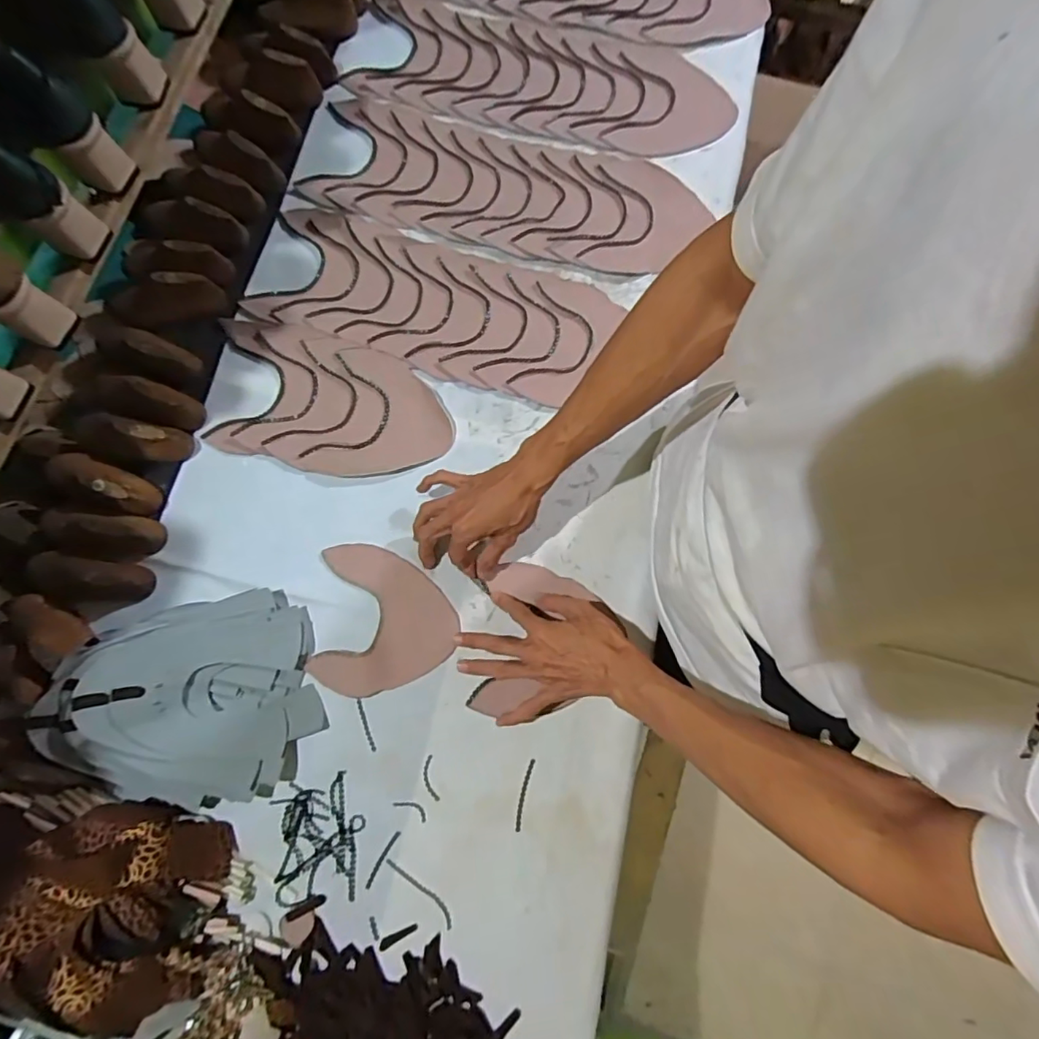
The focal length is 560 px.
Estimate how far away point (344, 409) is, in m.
0.667
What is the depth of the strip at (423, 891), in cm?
56.5
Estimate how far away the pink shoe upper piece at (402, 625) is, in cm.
61.6
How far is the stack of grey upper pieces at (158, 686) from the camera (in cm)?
56.4
